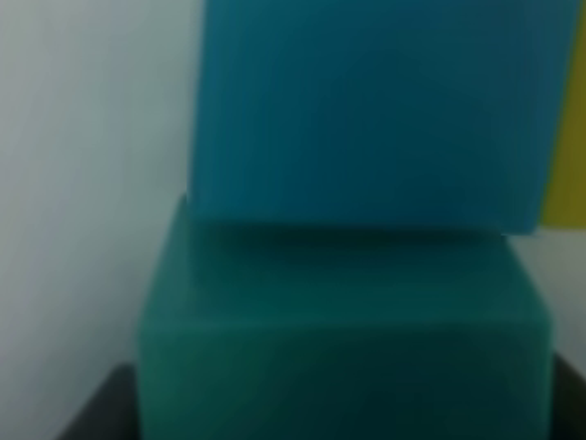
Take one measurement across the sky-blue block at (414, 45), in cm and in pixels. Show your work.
Physical size ≈ 3.9 cm
Opposite edges: (205, 26), (569, 59)
Apparent size = sqrt((569 - 205)^2 + (59 - 26)^2) = 365 px
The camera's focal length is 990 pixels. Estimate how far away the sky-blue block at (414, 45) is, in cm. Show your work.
Depth = focal length * physical size / apparent size = 990 * 3.9 / 365 = 10.6 cm
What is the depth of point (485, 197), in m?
0.110
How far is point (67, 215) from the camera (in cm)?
14.4
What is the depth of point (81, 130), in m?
0.141
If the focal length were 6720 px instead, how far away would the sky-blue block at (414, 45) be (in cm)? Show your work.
Depth = focal length * physical size / apparent size = 6720 * 3.9 / 365 = 71.8 cm
